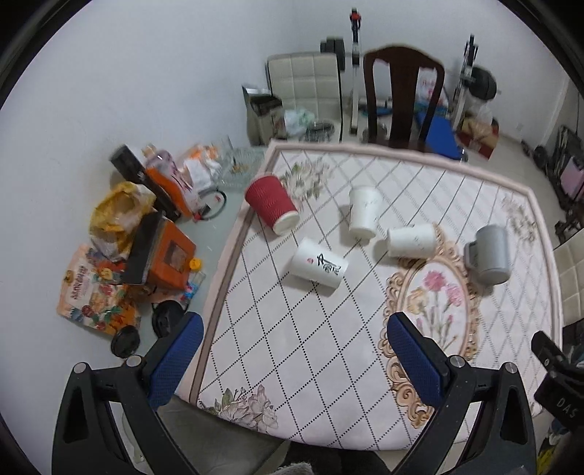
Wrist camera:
If the robot picked up the plain white cup at column 365, row 200, it would carry it to the red paper cup at column 266, row 195 by moving it to the left in the frame.
Going from the white paper cup at column 315, row 262 to the red paper cup at column 266, row 195 in camera left/right, up/down and forward/back terms: 88 millimetres left, 128 millimetres up and 69 millimetres forward.
